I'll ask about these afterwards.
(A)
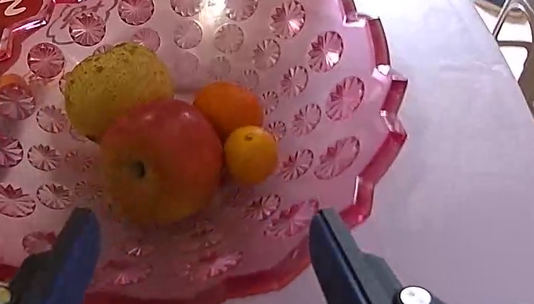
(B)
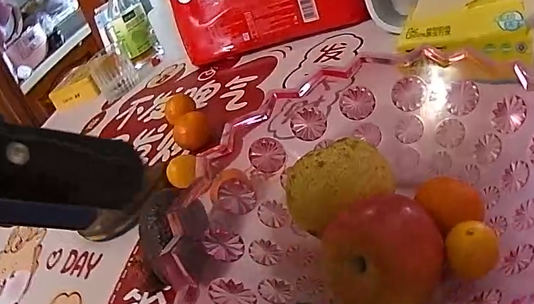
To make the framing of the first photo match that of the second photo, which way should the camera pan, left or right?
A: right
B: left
B
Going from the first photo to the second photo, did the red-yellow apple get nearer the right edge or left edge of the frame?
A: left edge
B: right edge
B
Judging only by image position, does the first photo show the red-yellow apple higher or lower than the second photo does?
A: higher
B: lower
A
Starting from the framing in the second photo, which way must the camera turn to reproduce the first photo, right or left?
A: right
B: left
A
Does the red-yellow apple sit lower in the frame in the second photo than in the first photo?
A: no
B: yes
B
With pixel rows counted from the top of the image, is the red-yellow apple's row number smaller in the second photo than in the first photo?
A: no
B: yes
A
